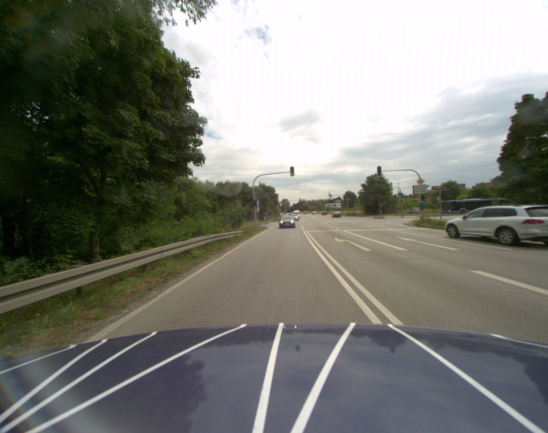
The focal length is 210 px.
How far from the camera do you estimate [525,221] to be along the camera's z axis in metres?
7.70

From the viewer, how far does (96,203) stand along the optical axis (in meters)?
8.02

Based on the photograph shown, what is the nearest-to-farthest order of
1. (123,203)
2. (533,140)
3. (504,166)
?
(123,203) < (533,140) < (504,166)

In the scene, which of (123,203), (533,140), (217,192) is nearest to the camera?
(123,203)

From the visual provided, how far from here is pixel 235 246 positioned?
11.2 meters

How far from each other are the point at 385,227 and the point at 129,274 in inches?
877

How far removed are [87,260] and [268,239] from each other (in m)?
8.74

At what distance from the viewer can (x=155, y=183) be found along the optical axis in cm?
838

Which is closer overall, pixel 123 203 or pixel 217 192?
pixel 123 203

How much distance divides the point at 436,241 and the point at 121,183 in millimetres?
14578

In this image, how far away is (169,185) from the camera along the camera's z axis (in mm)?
9370

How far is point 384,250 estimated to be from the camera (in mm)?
8842

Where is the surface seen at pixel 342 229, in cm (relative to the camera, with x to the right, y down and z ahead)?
(664, 129, 2004)

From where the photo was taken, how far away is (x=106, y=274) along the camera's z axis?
4043mm

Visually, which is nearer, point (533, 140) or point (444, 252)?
point (444, 252)

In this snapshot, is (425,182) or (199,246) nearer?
(199,246)

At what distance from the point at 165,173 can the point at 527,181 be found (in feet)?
85.4

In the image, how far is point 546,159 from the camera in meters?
18.6

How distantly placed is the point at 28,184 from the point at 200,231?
8.03 metres

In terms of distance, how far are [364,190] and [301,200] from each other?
54.9 ft

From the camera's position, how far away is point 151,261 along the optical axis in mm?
5417

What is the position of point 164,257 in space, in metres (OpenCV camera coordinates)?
(-2.98, 1.13, 5.92)

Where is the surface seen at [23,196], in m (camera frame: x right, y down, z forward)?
(-7.95, -0.63, 7.04)
